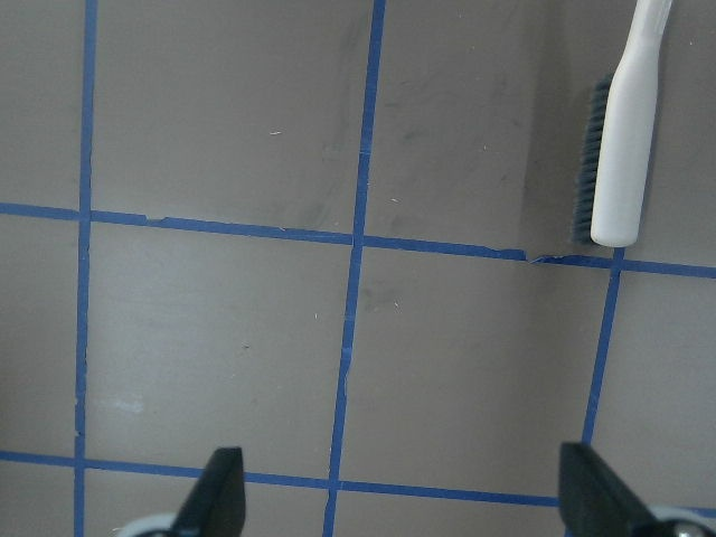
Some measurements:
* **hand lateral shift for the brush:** 0.187 meters to the right
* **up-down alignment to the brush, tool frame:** 0.142 meters up
